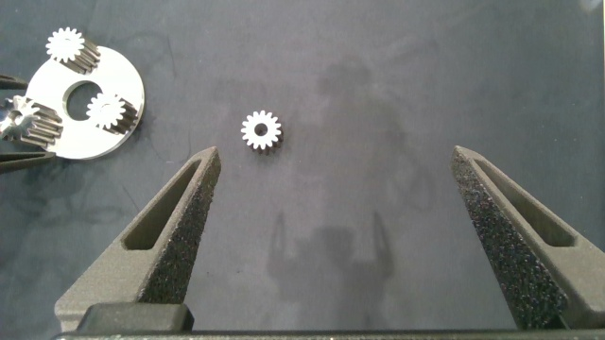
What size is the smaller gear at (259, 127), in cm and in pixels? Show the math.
Physical size ≈ 4.2 cm
Opposite edges: (252, 115), (272, 149)
Apparent size = sqrt((272 - 252)^2 + (149 - 115)^2) = 39 px
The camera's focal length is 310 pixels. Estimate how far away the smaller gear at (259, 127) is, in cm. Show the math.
Distance = focal length * physical size / apparent size = 310 * 4.2 / 39 = 33.4 cm
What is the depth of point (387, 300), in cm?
31.1
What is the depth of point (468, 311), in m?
0.306
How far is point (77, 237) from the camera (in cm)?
33.4
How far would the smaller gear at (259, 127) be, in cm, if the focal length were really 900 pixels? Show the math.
Distance = focal length * physical size / apparent size = 900 * 4.2 / 39 = 96.9 cm
